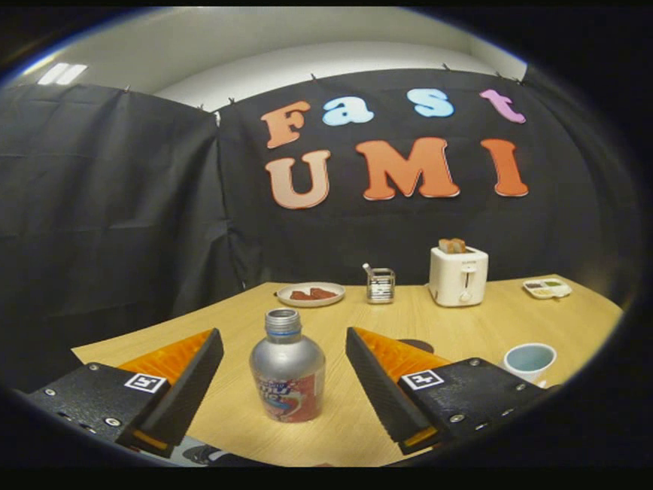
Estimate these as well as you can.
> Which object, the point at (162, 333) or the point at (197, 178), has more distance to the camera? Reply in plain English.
The point at (197, 178), I'd say.
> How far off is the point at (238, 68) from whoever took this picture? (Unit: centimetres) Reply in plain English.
120.2 cm from the camera.
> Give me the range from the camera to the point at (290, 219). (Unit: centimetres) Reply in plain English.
It's about 111.2 cm away.
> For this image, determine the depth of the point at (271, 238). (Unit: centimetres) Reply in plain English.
116.3 cm or so.
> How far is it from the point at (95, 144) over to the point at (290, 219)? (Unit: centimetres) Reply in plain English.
roughly 95.4 cm
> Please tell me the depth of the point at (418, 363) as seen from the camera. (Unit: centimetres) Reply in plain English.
Approximately 9.7 cm.
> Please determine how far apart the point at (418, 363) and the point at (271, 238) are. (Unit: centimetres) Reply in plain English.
Somewhere around 111.4 cm.
